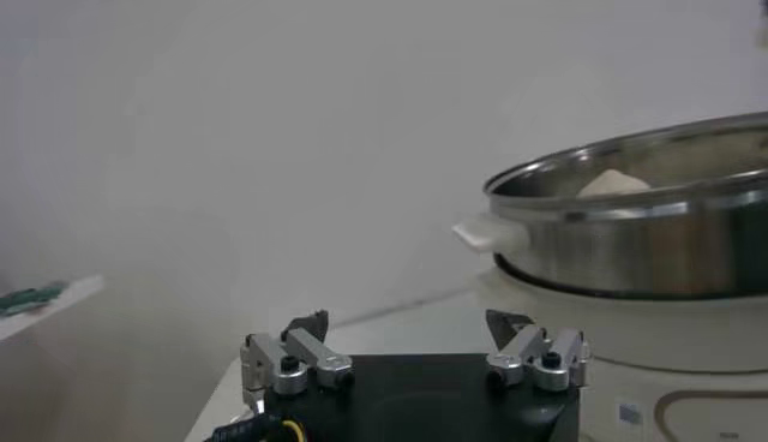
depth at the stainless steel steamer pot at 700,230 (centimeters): 23.0
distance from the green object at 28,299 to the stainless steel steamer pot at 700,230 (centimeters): 65.4
